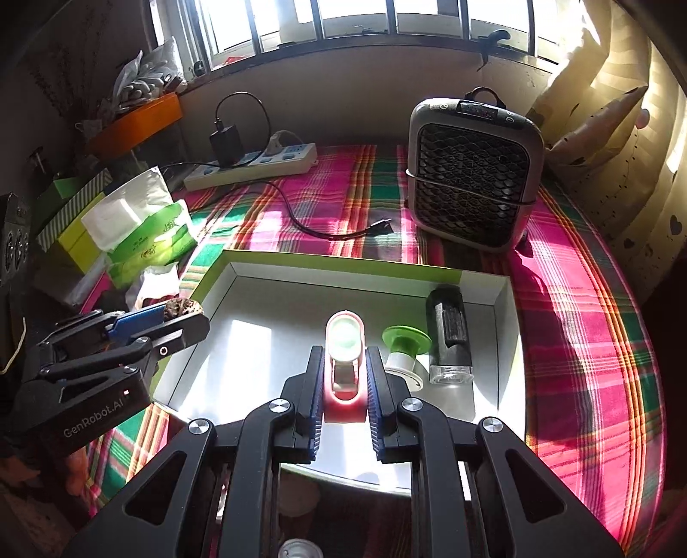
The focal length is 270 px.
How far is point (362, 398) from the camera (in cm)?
9.9
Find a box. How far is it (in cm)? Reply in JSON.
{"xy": [268, 304], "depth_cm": 21.6}
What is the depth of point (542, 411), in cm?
12.8
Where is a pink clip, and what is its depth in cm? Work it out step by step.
Pixel: (344, 345)
Edges: (324, 366), (366, 366)
Apparent size = 366 - 324 = 42 px
Physical size ≈ 1.7 cm
Distance = focal length · physical size / apparent size = 270 · 1.7 / 42 = 10.9 cm
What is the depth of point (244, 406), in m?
0.162
